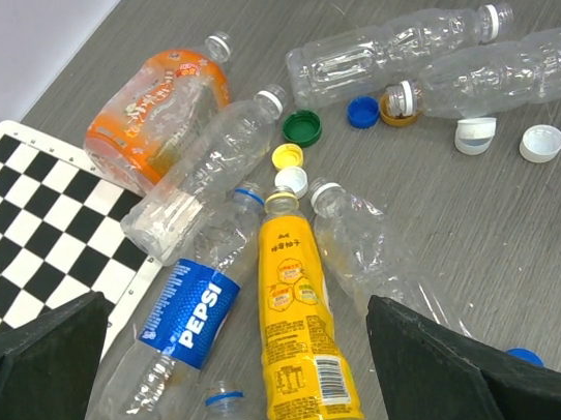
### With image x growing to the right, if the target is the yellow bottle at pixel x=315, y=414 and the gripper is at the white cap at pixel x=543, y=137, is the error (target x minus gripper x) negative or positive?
negative

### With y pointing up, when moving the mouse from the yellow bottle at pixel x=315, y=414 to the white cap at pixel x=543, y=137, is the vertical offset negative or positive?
positive

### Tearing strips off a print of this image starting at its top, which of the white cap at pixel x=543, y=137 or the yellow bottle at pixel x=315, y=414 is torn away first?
the white cap

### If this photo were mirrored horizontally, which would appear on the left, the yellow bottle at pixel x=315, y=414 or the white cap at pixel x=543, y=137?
the white cap

